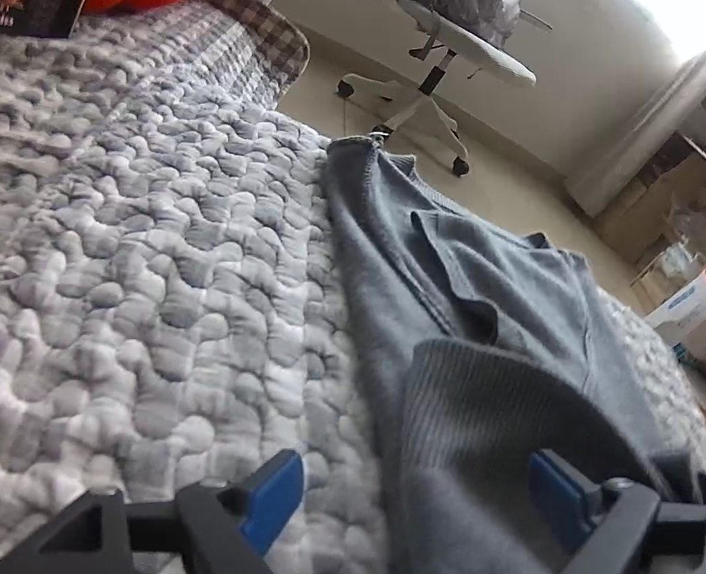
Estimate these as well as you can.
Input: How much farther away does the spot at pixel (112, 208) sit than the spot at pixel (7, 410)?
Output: 9.0 centimetres more distance.
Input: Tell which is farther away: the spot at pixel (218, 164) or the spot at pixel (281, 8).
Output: That would be the spot at pixel (281, 8).
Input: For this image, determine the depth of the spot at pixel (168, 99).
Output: The spot at pixel (168, 99) sits about 31.8 centimetres away.
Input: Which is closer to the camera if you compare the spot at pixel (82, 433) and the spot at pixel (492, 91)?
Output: The spot at pixel (82, 433) sits closer.
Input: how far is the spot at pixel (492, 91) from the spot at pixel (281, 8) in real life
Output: It's about 104.6 centimetres.
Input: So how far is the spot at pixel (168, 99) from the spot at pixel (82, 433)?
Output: Roughly 25.2 centimetres in a straight line.
